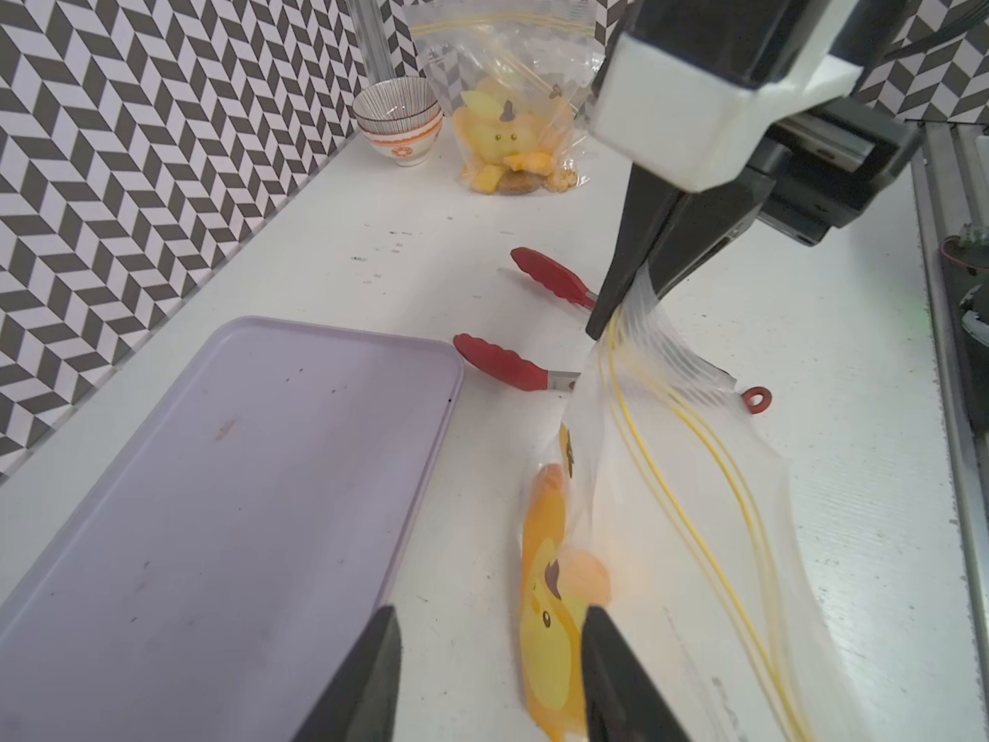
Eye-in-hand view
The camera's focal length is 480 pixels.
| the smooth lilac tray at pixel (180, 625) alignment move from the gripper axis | 18.4 cm left; 21.6 cm down |
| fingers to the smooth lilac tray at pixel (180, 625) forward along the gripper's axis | 13.9 cm |
